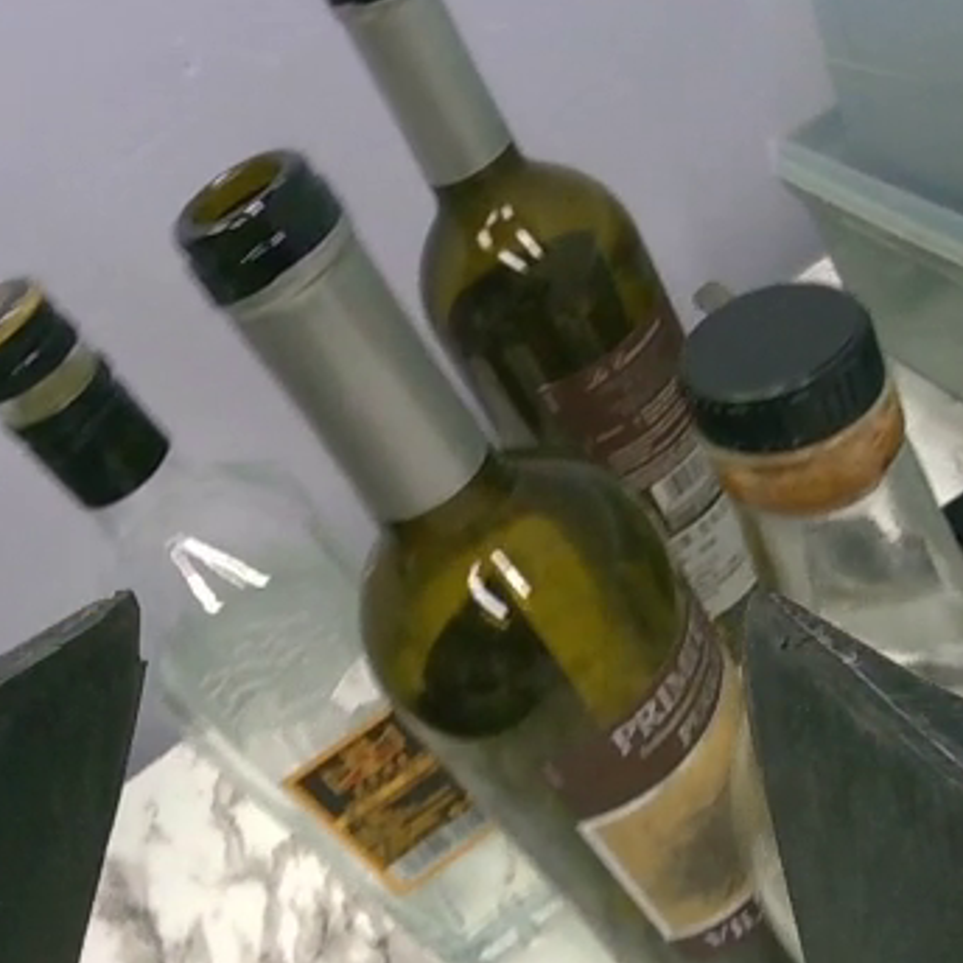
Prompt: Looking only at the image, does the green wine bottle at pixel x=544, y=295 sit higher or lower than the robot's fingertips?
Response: higher

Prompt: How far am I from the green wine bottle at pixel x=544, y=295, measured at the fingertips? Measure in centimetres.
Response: 19.6 centimeters

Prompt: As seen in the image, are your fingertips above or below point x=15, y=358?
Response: below

